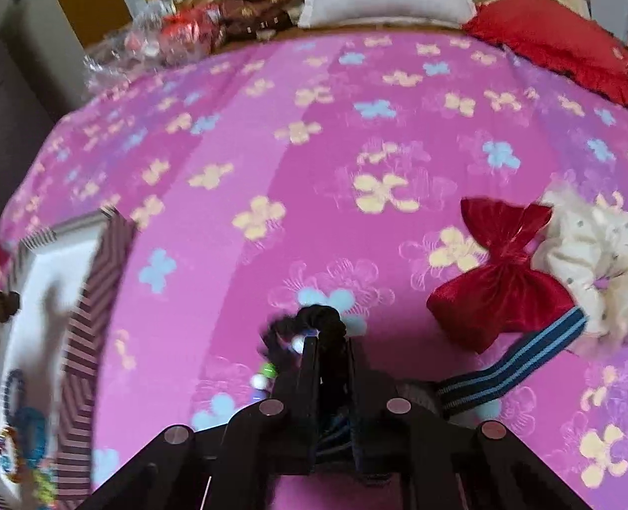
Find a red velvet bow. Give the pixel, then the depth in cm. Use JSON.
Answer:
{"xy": [497, 278], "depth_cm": 15.0}

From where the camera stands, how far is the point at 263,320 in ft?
0.615

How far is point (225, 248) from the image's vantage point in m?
0.225

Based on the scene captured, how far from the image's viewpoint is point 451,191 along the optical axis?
0.692ft

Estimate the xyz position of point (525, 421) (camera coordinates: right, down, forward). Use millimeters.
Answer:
(116, 91, 121)

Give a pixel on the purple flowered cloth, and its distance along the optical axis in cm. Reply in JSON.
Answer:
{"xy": [323, 139], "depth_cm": 27.0}

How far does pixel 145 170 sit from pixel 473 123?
36.1cm

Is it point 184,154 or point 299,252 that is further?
point 184,154

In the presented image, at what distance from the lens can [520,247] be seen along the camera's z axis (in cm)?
15.2

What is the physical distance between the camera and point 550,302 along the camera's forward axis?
127 millimetres

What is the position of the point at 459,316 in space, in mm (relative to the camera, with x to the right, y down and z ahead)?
(79, 33, 151)

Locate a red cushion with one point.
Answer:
(567,49)

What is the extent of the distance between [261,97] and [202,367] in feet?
1.035

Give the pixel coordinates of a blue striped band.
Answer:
(517, 363)

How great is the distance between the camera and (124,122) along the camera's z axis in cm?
43.8

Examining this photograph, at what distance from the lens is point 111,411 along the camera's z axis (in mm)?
171

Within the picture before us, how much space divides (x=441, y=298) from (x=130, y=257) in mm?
255

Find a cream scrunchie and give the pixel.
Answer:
(607, 264)

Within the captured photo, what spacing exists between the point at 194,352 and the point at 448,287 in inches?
6.48

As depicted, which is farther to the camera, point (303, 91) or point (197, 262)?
point (303, 91)

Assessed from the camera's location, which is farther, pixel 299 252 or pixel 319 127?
pixel 319 127

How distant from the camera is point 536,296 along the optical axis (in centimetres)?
13.4
